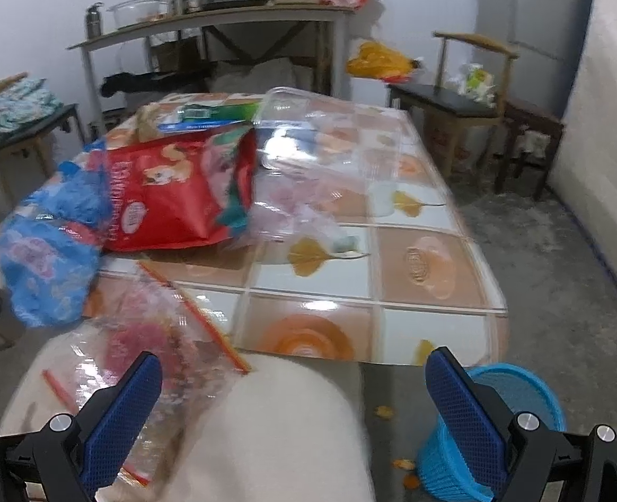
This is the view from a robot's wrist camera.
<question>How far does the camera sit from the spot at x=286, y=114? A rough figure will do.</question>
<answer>430 mm, roughly.</answer>
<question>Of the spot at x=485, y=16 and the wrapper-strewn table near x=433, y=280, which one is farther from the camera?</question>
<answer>It's the spot at x=485, y=16.</answer>
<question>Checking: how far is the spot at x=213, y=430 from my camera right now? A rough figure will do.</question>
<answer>Roughly 175 mm.</answer>
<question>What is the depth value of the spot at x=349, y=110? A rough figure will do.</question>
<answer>About 632 mm.</answer>
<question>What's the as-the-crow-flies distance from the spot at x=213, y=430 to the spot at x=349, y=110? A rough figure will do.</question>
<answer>They're about 625 mm apart.</answer>
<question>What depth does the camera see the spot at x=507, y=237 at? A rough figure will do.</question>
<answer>Close to 1113 mm.</answer>
